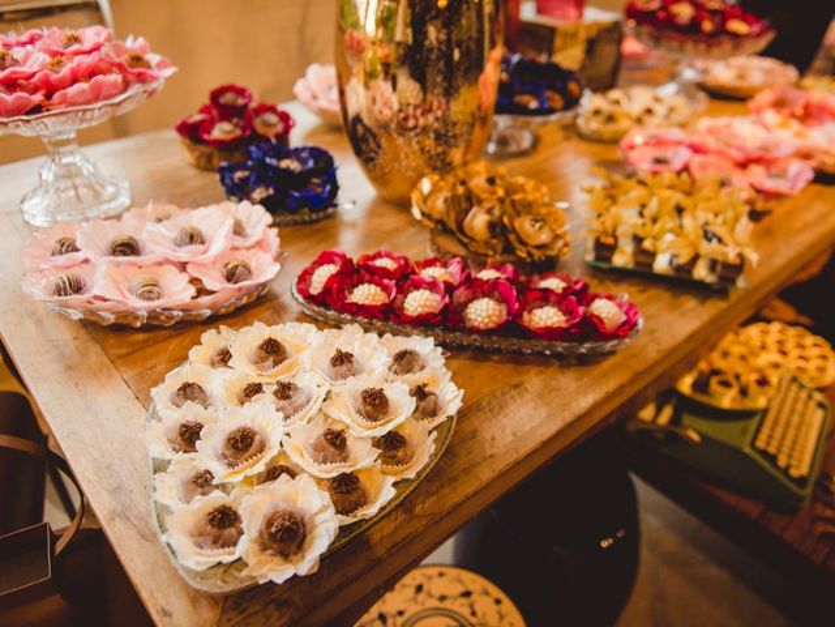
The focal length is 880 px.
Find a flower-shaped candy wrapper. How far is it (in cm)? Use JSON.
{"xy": [287, 528], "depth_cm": 62.5}
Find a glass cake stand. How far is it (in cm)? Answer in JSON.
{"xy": [694, 51], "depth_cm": 146.7}
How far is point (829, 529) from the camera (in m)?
1.118
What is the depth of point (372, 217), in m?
1.075
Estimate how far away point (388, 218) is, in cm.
107.5
